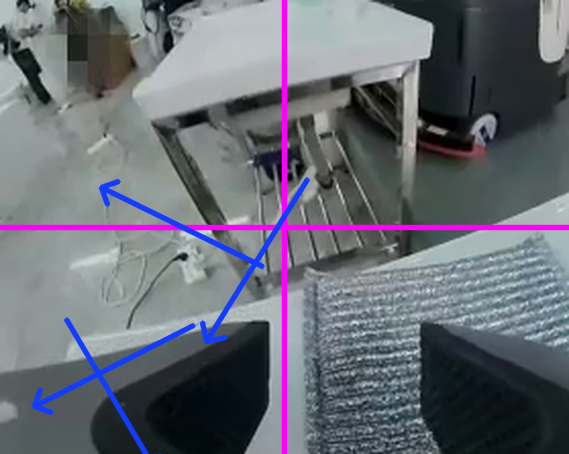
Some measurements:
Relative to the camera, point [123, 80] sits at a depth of three hundred sixty-one centimetres.
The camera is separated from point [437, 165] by eighty-seven centimetres.
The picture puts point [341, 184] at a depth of one hundred five centimetres.
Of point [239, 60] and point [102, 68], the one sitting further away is point [102, 68].
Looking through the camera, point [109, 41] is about three hundred forty-eight centimetres away.
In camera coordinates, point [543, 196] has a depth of sixty-nine centimetres.
